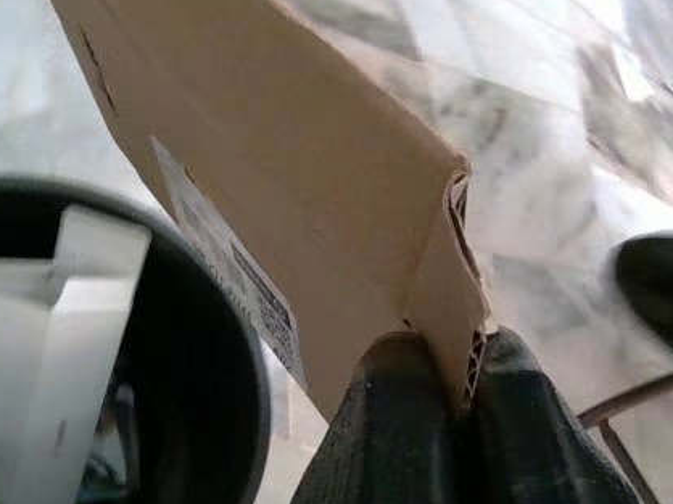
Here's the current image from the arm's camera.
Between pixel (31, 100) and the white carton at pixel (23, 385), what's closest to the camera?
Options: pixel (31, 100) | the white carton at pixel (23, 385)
the white carton at pixel (23, 385)
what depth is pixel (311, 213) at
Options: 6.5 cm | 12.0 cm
12.0 cm
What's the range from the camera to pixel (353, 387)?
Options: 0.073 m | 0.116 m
0.073 m
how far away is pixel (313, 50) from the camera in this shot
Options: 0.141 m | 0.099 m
0.099 m
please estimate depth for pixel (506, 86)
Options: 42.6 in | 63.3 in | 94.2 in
42.6 in
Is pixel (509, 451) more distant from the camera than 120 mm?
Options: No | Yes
No
